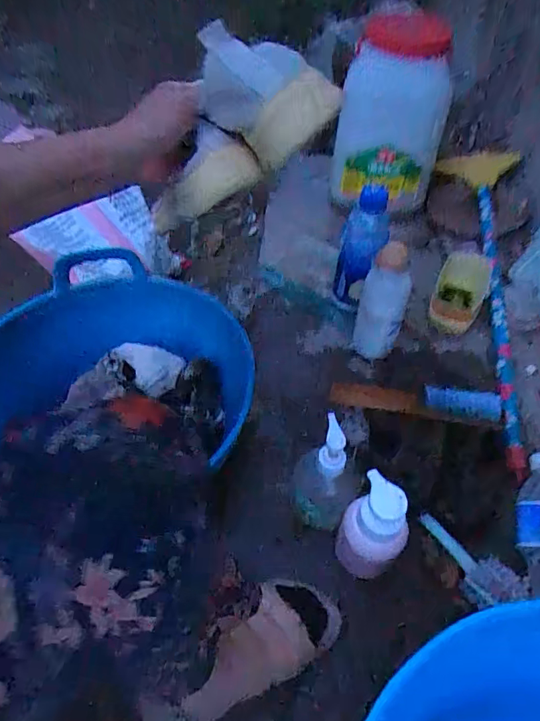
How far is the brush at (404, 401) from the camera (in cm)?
63.1
